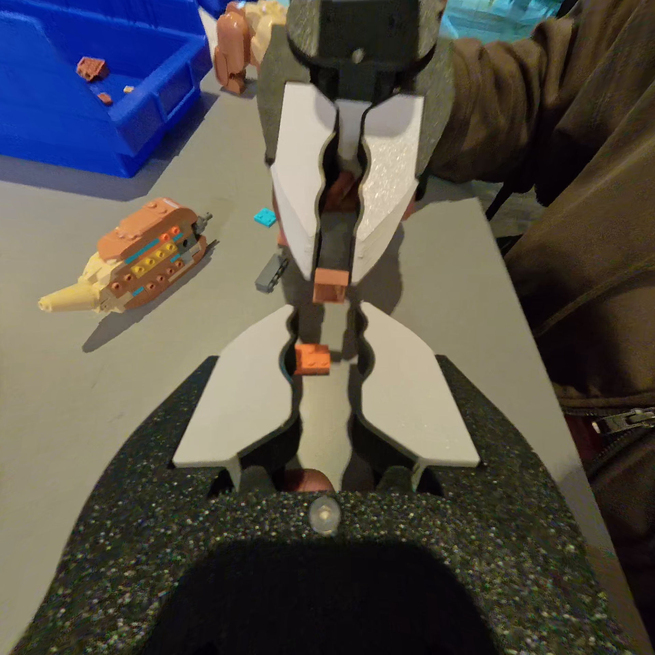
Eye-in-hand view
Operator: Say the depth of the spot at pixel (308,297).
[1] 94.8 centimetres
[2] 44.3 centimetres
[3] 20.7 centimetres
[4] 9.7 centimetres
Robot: 3
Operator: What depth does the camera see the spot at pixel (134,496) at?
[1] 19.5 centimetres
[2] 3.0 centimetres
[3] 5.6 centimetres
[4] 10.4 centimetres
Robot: 3
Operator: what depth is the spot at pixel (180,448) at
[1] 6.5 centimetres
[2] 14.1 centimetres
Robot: 1
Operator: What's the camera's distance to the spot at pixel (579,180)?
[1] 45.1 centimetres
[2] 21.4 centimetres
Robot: 2
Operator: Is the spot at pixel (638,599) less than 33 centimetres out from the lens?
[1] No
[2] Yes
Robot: 2
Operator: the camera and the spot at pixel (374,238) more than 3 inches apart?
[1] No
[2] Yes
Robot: 2
